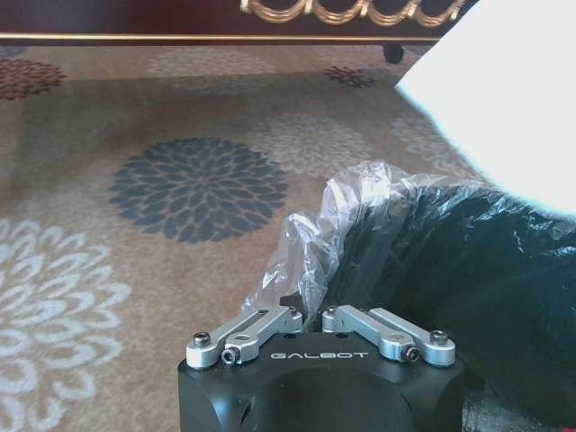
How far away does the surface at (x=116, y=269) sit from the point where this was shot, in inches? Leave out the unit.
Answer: 23.1
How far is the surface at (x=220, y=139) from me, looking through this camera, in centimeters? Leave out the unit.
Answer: 92.5
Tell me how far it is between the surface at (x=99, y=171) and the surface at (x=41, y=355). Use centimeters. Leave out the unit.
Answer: 42.2
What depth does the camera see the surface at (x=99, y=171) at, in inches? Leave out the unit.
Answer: 30.2
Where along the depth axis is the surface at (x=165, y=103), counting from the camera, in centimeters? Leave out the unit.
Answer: 103.8
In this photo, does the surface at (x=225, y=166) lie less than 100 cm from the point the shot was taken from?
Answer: Yes
